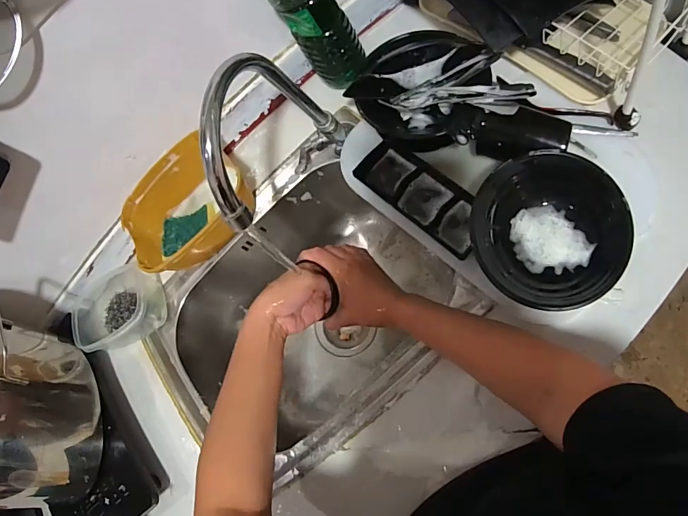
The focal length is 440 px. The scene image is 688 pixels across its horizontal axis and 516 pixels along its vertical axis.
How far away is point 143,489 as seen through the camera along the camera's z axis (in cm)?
48.3

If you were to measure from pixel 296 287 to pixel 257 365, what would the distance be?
0.10 metres

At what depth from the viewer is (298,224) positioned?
70.9 centimetres

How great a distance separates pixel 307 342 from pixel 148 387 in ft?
0.90

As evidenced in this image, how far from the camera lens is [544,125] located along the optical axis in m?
0.43

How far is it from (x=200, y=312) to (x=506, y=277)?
54.9cm

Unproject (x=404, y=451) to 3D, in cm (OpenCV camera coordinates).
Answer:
(6.6, 21.5, 44.6)

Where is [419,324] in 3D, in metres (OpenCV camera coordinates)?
(0.079, 0.070, 0.450)

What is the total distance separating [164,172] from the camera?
59.5 centimetres

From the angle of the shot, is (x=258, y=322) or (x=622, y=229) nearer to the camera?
(x=622, y=229)

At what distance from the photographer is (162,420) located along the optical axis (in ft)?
1.85

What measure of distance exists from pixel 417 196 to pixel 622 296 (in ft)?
0.88

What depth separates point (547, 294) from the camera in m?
0.39

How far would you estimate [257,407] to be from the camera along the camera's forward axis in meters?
0.40

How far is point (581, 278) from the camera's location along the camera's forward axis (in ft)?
1.30

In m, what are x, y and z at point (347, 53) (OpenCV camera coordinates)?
(0.004, -0.284, 0.558)

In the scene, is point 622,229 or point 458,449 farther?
point 458,449

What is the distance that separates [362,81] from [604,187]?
0.32 m

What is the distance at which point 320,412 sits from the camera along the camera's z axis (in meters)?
0.66

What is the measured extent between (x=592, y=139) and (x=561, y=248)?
15.3 centimetres
